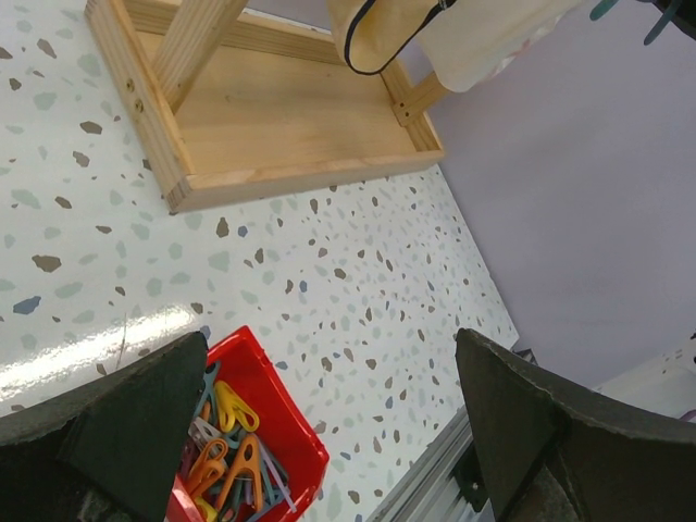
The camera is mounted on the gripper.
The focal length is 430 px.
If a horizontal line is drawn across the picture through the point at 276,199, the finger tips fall below it.
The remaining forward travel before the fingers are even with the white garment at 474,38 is 407 millimeters.
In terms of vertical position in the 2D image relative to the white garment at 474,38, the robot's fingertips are further down.
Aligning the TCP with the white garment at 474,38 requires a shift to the right.
